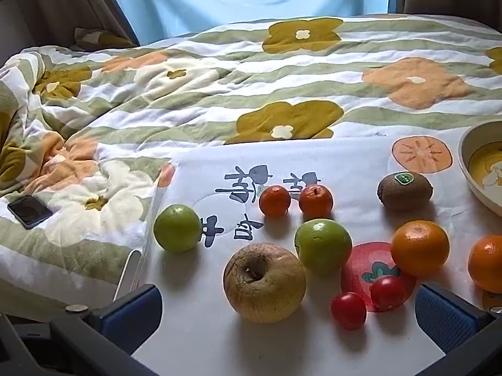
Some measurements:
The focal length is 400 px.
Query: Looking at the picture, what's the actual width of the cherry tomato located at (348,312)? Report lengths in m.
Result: 0.031
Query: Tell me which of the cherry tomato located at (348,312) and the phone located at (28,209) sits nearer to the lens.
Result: cherry tomato
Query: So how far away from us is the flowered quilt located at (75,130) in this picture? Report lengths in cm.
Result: 103.5
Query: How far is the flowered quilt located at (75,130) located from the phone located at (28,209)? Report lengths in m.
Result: 0.322
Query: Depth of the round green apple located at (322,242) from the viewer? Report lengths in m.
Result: 0.367
